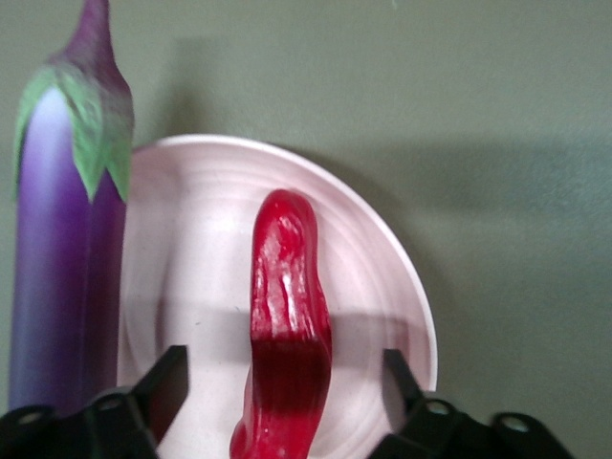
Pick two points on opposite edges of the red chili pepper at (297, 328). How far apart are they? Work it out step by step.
Real size ≈ 3.4 cm
Edges: (250, 323), (331, 332)
Size in pixels = √((331 - 250)² + (332 - 323)²) = 81 px
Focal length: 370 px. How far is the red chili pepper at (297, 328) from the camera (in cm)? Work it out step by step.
Distance from the camera = focal length × real size / size in pixels = 370 × 3.4 / 81 = 15.5 cm
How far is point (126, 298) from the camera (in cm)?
19.0
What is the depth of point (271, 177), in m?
0.164
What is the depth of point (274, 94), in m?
0.170
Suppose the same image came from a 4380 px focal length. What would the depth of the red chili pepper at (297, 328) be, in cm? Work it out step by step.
Distance from the camera = focal length × real size / size in pixels = 4380 × 3.4 / 81 = 183.9 cm
